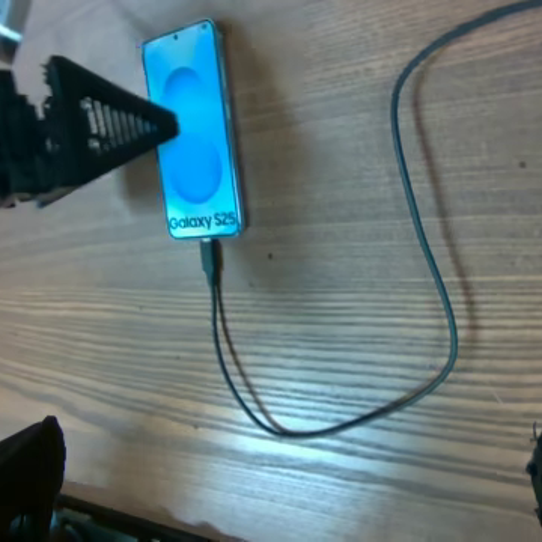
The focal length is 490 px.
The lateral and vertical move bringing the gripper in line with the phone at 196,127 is 7.4 centimetres to the left and 2.0 centimetres up.
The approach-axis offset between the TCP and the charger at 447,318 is 18.2 centimetres.
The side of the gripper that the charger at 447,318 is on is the right.
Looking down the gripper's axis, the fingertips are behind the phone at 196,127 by 28.0 centimetres.
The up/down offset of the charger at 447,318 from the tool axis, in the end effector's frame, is 7.6 centimetres down.
